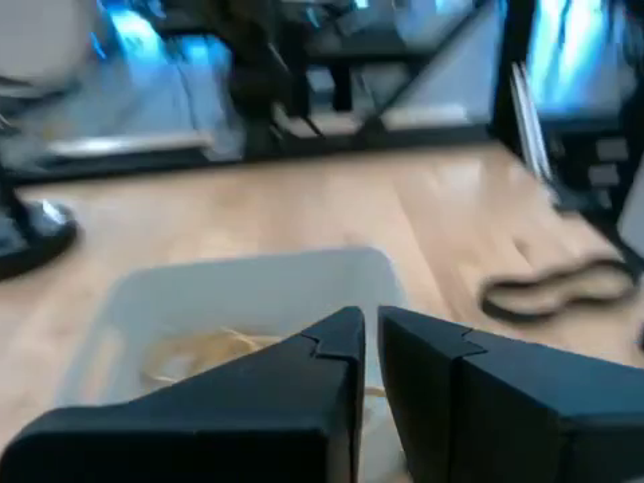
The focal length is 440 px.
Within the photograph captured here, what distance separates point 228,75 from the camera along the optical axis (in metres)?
0.578

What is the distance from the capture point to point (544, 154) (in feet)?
1.844

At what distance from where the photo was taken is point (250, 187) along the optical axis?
0.588 m

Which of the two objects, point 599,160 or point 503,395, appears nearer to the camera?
point 503,395

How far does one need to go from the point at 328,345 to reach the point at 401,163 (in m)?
0.576

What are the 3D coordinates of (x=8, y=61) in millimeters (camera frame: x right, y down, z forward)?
(-254, -146, 352)

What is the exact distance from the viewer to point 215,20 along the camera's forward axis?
1.329 feet

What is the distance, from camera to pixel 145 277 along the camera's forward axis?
0.311m

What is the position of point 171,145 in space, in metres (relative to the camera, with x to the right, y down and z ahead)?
(-0.239, -0.152, 0.691)

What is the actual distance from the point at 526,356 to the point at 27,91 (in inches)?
17.70

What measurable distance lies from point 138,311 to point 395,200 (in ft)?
1.073

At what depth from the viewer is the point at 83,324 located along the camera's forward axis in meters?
0.386

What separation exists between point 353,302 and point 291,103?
40.6 centimetres

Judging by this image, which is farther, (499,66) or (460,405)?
(499,66)

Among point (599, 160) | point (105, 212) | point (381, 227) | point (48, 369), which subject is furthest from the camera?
point (599, 160)

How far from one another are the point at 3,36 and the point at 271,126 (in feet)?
1.112

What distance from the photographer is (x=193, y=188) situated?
59.5cm

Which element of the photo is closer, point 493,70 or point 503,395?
point 503,395

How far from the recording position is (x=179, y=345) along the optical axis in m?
0.339

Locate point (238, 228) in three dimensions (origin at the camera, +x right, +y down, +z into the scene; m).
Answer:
(-0.097, -0.015, 0.503)

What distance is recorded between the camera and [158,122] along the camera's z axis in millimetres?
2954

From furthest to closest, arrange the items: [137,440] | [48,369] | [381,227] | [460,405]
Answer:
[381,227]
[48,369]
[460,405]
[137,440]

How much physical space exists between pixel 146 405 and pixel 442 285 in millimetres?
374
